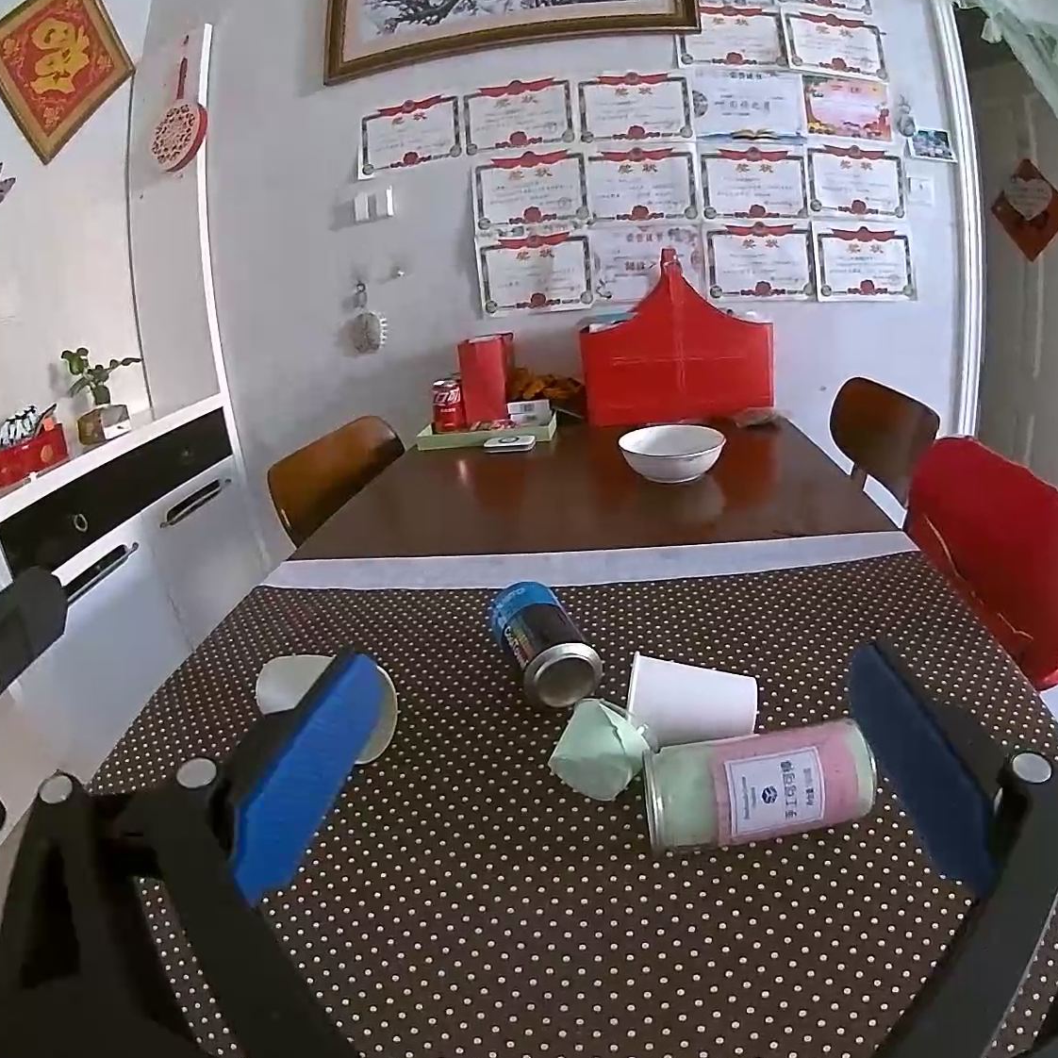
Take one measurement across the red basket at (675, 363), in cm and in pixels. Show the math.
Actual span ≈ 42.4 cm
Edges: (579, 342), (773, 332)
Apparent span = √((773 − 579)² + (342 − 332)²) = 194 px
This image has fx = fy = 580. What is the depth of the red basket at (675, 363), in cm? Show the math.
Distance from the camera = focal length × actual span ÷ apparent span = 580 × 42.4 ÷ 194 = 126.8 cm
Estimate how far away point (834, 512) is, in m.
0.763
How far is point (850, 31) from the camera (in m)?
1.094
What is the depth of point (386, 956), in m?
0.232
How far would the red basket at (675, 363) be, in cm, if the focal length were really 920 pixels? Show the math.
Distance from the camera = focal length × actual span ÷ apparent span = 920 × 42.4 ÷ 194 = 201.1 cm
